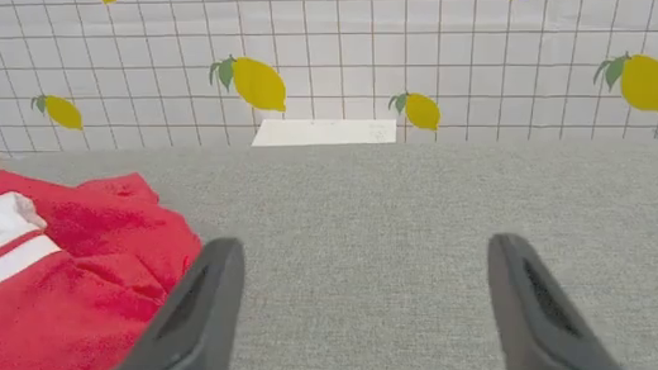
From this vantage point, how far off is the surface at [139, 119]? approx. 40.8 inches
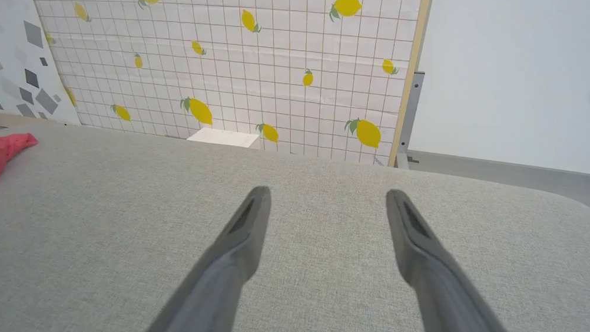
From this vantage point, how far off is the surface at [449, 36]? approx. 34.6 inches
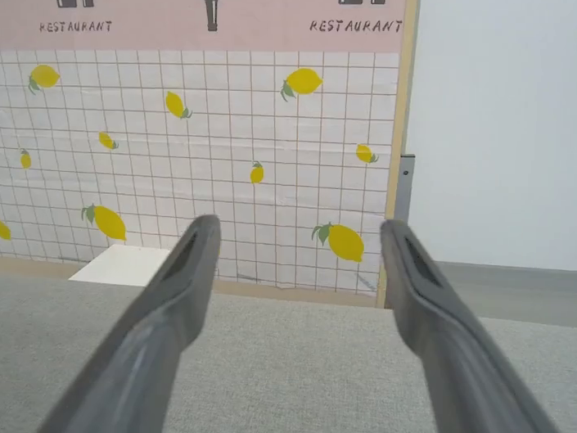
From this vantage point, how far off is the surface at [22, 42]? approx. 33.8 inches
